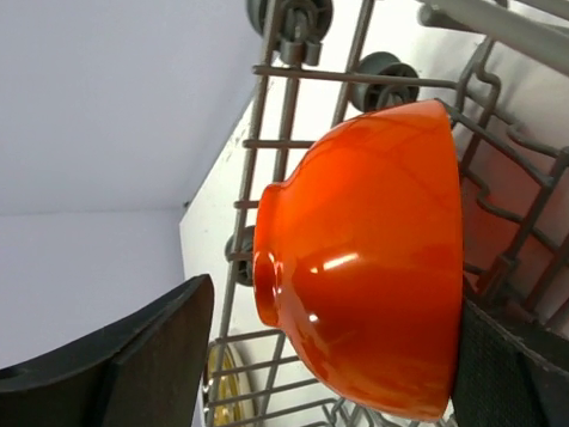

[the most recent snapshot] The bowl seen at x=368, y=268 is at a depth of 0.108 m.
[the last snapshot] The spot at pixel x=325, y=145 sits 0.130 m from the camera.
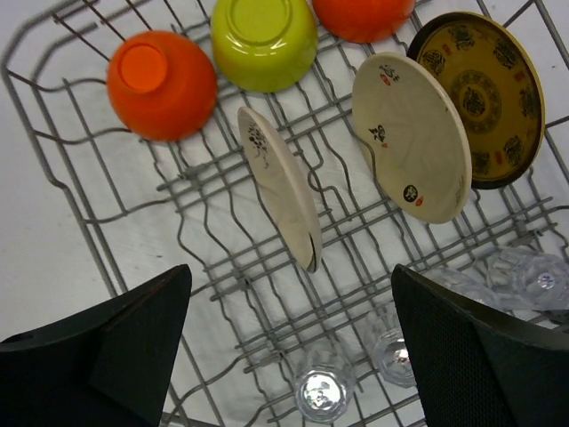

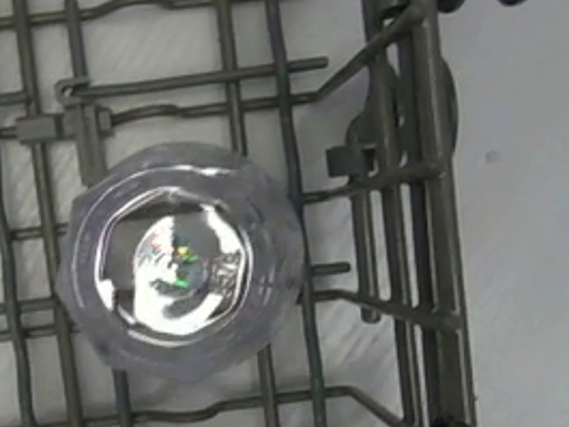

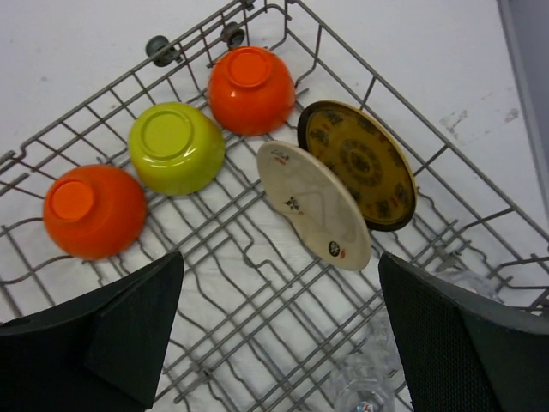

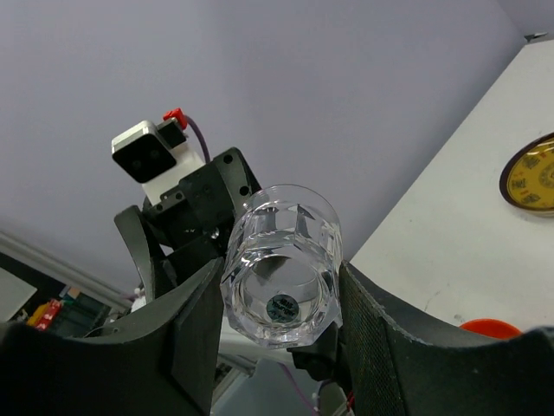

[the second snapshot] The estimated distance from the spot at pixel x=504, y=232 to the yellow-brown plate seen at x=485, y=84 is 0.162 m.
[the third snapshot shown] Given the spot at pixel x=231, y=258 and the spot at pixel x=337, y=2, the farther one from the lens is the spot at pixel x=337, y=2.
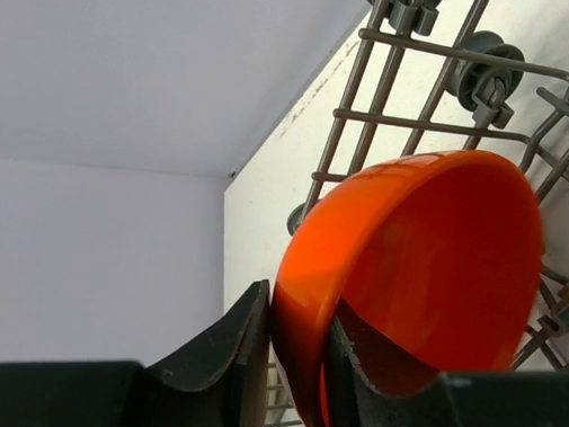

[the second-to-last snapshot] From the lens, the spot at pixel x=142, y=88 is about 0.636 m away.
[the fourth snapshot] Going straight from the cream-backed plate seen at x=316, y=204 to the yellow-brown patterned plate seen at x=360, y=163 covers 0.060 m.
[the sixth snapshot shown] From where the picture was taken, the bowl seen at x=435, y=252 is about 0.176 m away.
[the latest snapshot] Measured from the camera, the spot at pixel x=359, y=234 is 0.108 m away.
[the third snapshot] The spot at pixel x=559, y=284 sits 0.268 m from the camera.
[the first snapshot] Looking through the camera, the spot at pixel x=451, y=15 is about 0.077 m away.
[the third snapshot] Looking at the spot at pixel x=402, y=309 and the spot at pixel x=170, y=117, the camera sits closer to the spot at pixel x=402, y=309.
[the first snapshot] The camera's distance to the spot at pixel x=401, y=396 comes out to 0.117 m.
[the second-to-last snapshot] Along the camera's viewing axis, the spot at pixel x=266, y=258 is 0.126 m out.
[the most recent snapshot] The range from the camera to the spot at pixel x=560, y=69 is 0.178 m.
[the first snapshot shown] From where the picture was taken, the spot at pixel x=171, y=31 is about 0.410 m away.
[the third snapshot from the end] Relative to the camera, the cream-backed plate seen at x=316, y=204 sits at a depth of 0.345 m.
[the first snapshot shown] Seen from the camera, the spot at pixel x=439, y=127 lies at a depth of 0.117 m.
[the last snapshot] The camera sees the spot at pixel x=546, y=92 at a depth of 0.172 m.
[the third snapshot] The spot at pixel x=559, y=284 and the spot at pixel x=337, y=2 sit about 0.108 m from each other.
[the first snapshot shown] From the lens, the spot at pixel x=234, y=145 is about 0.534 m away.
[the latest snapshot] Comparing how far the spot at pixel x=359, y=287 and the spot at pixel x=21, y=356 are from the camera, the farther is the spot at pixel x=21, y=356.
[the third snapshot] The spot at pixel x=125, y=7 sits 0.242 m from the camera.
